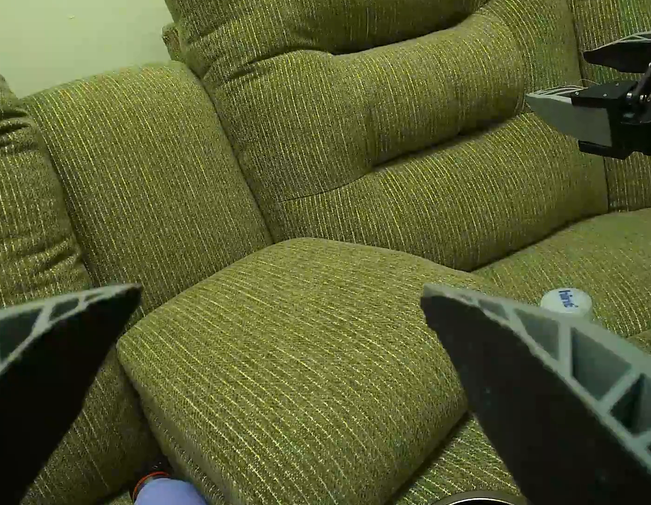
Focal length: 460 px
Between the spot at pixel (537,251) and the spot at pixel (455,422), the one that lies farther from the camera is the spot at pixel (537,251).
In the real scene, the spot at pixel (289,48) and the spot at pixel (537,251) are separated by five hundred seventeen millimetres, point to point.
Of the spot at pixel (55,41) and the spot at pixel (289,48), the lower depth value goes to the spot at pixel (289,48).
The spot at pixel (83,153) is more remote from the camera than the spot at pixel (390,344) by one hundred ninety-four millimetres.
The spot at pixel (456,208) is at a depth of seven hundred thirty-six millimetres.
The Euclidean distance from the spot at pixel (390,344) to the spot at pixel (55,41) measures eight hundred fifty-five millimetres.
